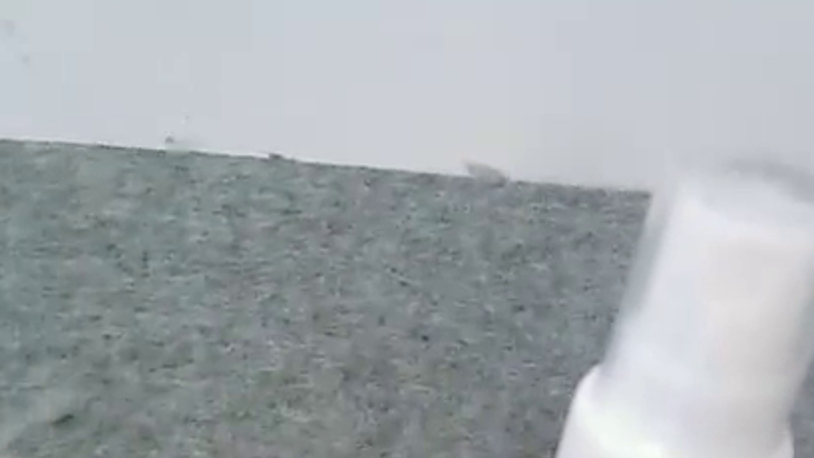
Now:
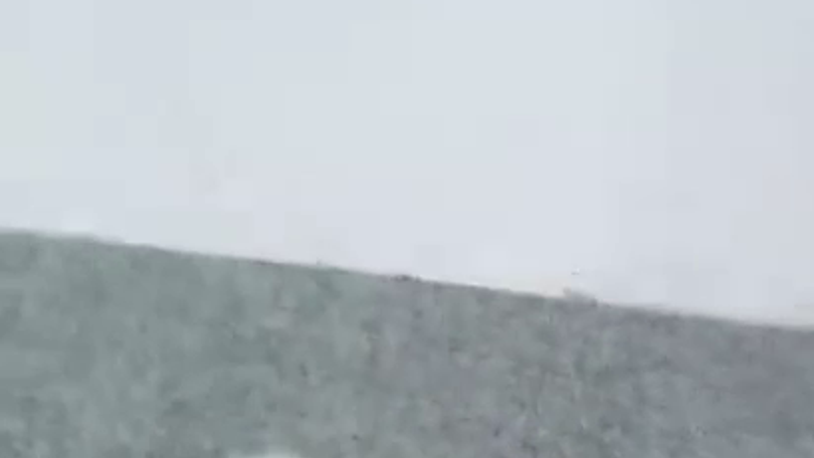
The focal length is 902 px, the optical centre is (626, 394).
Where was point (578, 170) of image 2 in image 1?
[469, 4]
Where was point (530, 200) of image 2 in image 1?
[417, 50]
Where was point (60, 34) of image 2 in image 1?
out of view
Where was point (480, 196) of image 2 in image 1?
[357, 49]
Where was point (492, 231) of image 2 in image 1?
[377, 96]
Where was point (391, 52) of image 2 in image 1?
out of view
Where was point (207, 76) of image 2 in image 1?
out of view
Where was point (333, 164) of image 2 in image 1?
[176, 15]
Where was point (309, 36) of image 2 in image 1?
out of view
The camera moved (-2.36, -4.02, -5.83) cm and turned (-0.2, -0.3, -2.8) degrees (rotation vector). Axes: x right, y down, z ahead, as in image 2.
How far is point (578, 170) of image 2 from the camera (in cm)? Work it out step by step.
In image 1: (469, 4)
Lens distortion: small
Corrected for the turn = (469, 4) rotated by (0.2, 0.3, 2.8) degrees = (493, -7)
Parallax in y = -7 − 170 = -177 px
Pixels from centre = -7 − 394 = -401 px
Depth = (focal length × move down − pixels from centre × move ahead) / parallax = (902 × (-4.02) − (-401) × (-5.83)) / (-177) = (-3626.04 − 2337.83) / (-177) = -5963.87 / (-177) = 33.7 cm
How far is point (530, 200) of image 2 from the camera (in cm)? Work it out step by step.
In image 1: (417, 50)
Lens distortion: small
Corrected for the turn = (417, 50) rotated by (0.2, 0.3, 2.8) degrees = (439, 37)
Parallax in y = 37 − 200 = -163 px
Pixels from centre = 37 − 394 = -357 px
Depth = (focal length × move down − pixels from centre × move ahead) / parallax = (902 × (-4.02) − (-357) × (-5.83)) / (-163) = (-3626.04 − 2081.31) / (-163) = -5707.35 / (-163) = 35.0 cm
